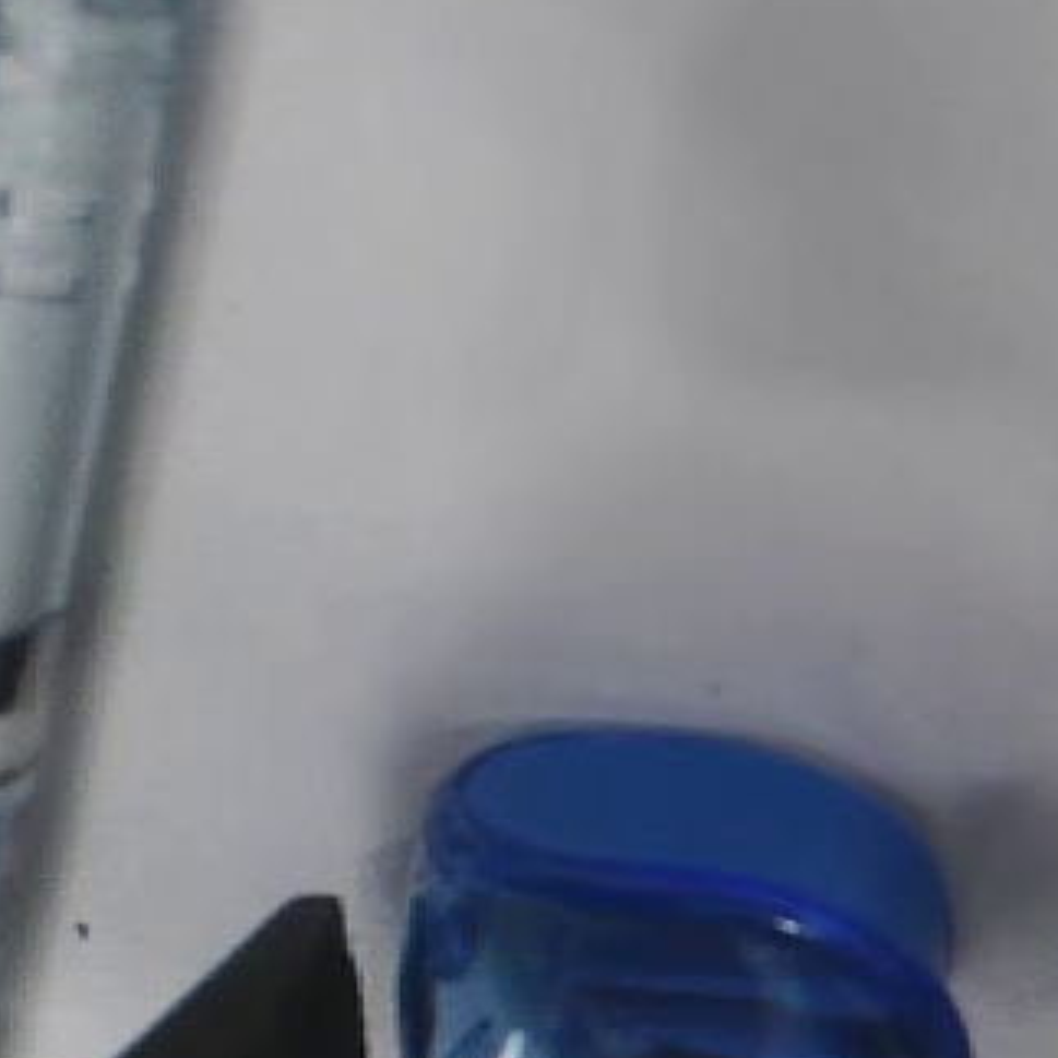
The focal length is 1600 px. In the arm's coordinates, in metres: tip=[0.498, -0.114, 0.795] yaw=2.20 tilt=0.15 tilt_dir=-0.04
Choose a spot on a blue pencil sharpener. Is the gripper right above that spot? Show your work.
Blue pencil sharpener: pixel (673, 1007)
Where the gripper would land: (712, 936)
Offset right in the picture ≈ -0.002 m
Offset up in the picture ≈ 0.004 m
Picture right, in the arm's axes = (cos(yaw), sin(yaw)) = (cos(2.20), sin(2.20)) = (-0.589, 0.808)
Picture up, in the arm's axes = (-sin(yaw), cos(yaw)) = (-0.808, -0.589)
Move = offset right × picture right + offset up × picture up = -0.002 × (-0.589, 0.808) + 0.004 × (-0.808, -0.589) = (-0.002, -0.004) m
Goal = tip + move = (0.498, -0.114) + (-0.002, -0.004) = (0.496, -0.118) m
Distance to move = √((-0.002)² + (-0.004)²) = 0.004 m
Lined up (within 0.02 m)? 0.004 < 0.02, so yes
